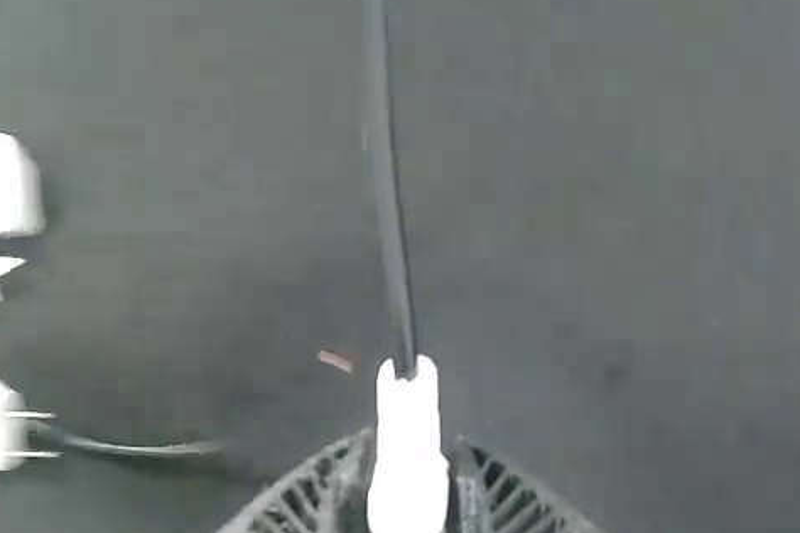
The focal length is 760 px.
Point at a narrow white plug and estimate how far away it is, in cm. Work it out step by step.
Position in the image: (405, 469)
Edge pixels: (367, 512), (450, 517)
Apparent span = sqrt((450 - 367)^2 + (517 - 512)^2) = 83 px
Physical span: about 1.3 cm
Depth = focal length * physical span / apparent span = 760 * 1.3 / 83 = 11.9 cm
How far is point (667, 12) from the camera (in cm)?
31.4
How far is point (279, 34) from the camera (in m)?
0.293
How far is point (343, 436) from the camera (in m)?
0.253
